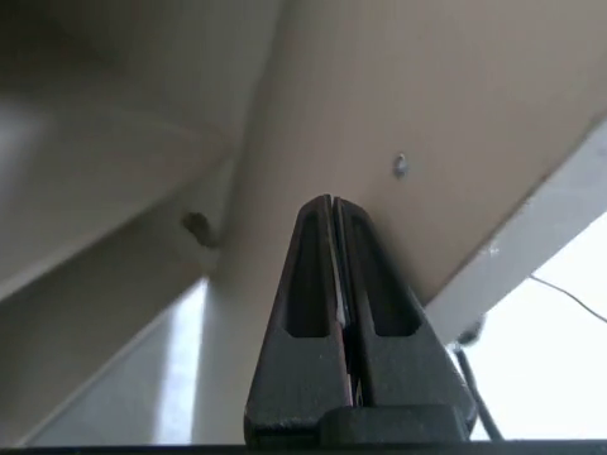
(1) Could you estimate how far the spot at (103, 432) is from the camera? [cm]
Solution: 60.3 centimetres
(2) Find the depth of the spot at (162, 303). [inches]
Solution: 23.8 inches
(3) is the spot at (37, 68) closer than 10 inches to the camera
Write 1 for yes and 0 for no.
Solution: 0
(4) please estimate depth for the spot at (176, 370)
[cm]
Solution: 69.5 centimetres
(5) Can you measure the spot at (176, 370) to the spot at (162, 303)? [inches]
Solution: 6.3 inches
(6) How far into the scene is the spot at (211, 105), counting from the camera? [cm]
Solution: 48.4 centimetres
